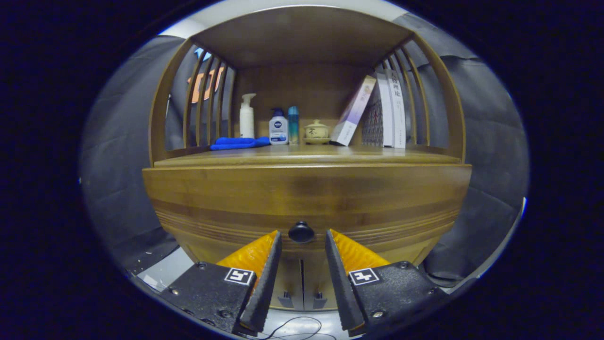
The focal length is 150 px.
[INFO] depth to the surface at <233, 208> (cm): 17.4
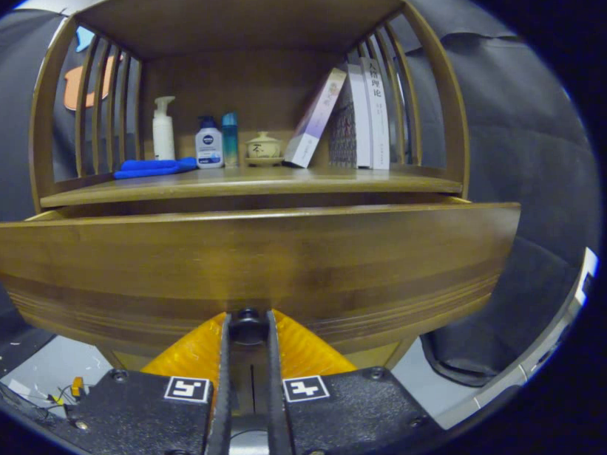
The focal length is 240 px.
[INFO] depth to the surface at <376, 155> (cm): 40.9
